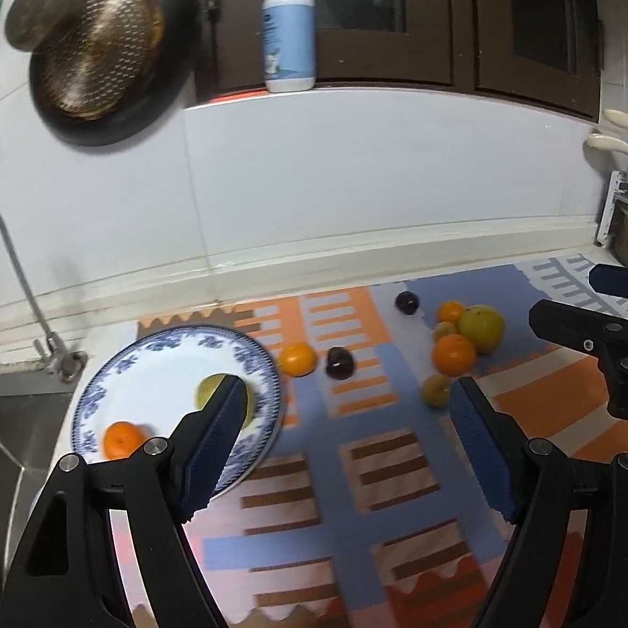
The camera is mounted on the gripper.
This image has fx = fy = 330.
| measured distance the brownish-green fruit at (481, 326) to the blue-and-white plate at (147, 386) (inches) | 13 |
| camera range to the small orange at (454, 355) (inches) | 11 |
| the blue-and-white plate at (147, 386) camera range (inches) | 11 |
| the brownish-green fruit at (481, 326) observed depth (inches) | 12 |
